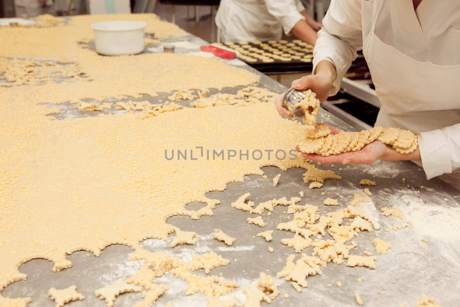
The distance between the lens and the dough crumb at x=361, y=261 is 1.025 m.
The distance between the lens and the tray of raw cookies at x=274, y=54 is 2.305 m.
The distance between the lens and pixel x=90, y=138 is 1.378 m.
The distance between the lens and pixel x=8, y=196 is 1.144 m.
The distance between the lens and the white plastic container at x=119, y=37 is 2.075 m.
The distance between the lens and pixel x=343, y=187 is 1.229 m.
